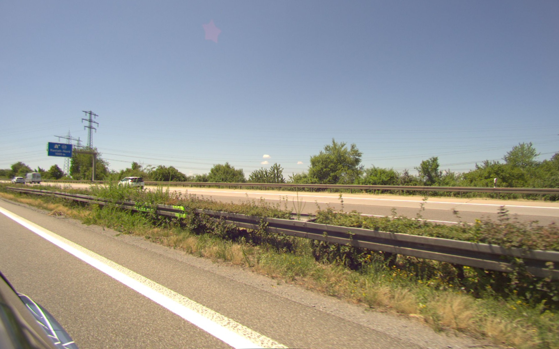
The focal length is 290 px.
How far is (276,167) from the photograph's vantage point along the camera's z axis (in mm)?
33619

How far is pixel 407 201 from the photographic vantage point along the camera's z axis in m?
17.5

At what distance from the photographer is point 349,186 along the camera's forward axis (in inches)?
961

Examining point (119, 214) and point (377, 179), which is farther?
point (377, 179)

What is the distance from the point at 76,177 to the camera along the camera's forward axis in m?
78.8

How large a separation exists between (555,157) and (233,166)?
211 feet

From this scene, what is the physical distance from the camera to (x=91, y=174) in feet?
240

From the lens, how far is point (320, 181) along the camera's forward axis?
30858mm

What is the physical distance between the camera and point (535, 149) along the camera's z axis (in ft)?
167

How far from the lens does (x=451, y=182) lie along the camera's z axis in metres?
22.4

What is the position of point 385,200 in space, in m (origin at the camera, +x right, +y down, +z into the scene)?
(6.69, 1.61, 17.64)

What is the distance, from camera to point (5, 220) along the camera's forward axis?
34.3 feet

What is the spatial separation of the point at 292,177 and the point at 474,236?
33.5 m

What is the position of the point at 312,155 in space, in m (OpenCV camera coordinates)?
(4.31, -2.02, 33.47)

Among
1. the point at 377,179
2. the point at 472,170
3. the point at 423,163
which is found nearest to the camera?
the point at 423,163

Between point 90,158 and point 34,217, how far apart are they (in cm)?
7699

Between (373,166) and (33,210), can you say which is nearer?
(33,210)

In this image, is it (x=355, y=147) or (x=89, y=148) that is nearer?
(x=355, y=147)

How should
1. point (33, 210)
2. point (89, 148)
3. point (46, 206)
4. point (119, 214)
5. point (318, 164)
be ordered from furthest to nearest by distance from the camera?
point (89, 148), point (318, 164), point (46, 206), point (33, 210), point (119, 214)

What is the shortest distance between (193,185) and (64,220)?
96.2ft

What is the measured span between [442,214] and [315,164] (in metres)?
21.2

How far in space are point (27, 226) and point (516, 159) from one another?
66.4 meters

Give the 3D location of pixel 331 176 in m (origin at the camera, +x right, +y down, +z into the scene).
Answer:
(5.89, 0.27, 30.43)
